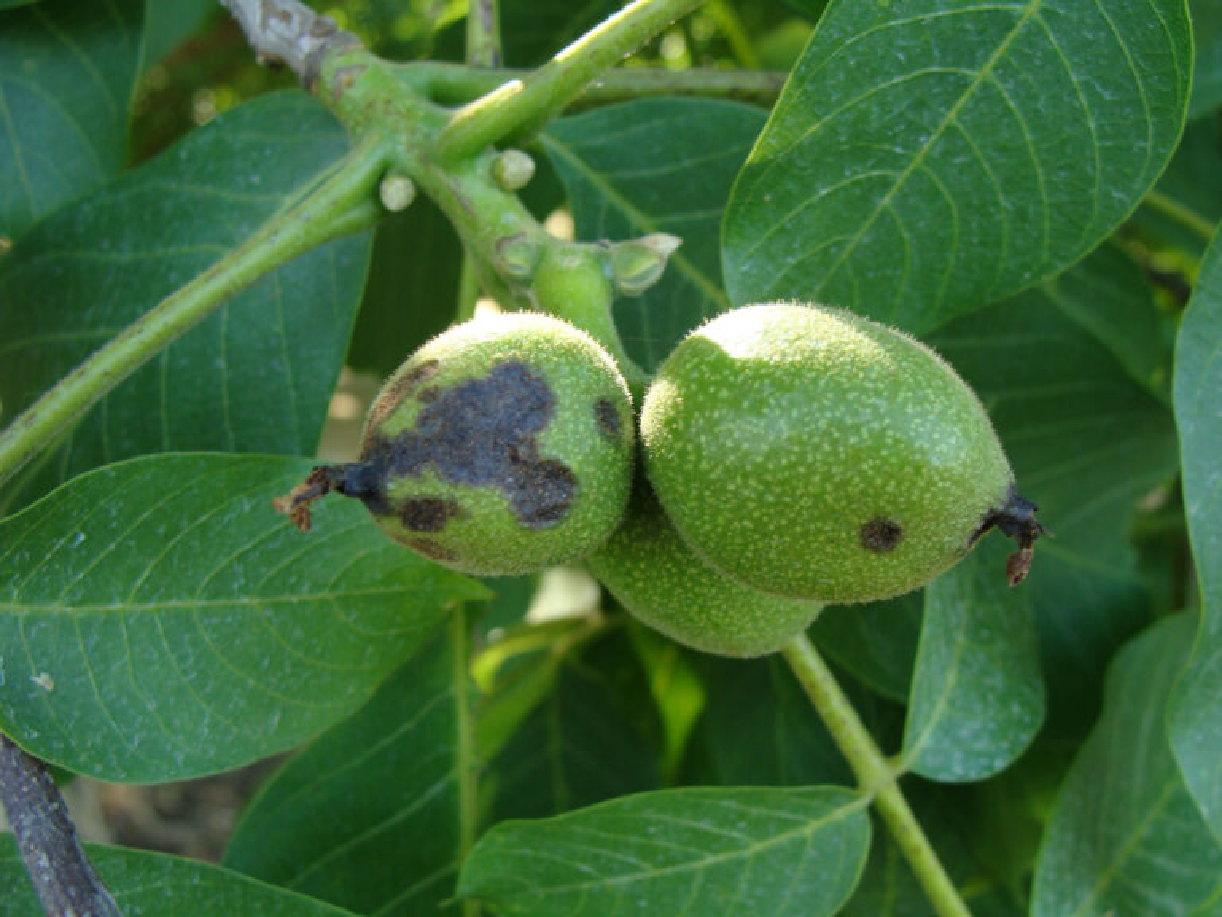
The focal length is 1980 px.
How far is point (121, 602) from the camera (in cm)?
24.1
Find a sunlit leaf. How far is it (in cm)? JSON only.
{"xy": [678, 854], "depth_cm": 25.3}
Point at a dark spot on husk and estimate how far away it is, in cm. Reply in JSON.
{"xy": [486, 443], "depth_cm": 21.0}
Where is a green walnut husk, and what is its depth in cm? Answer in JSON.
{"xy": [826, 457], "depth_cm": 20.9}
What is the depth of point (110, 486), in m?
0.24
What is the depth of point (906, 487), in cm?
20.8
